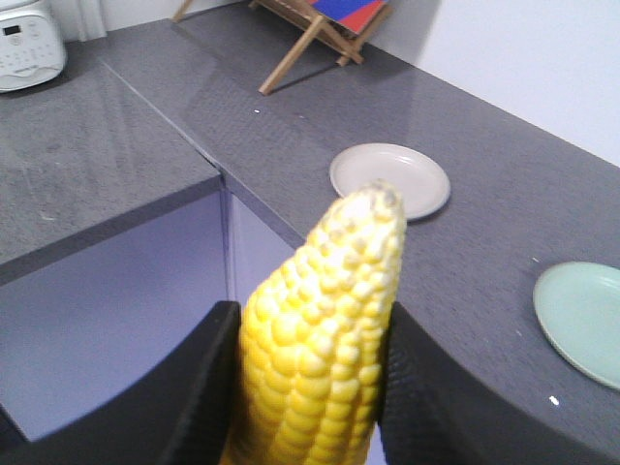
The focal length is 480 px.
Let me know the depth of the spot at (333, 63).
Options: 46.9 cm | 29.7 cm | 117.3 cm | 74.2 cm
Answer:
117.3 cm
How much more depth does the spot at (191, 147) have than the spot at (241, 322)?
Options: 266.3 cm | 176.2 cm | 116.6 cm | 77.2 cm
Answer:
77.2 cm
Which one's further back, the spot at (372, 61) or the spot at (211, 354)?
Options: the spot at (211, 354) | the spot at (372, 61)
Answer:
the spot at (372, 61)
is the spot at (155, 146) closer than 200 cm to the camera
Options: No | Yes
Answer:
Yes
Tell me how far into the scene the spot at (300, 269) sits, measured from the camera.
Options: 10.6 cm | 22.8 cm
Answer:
10.6 cm
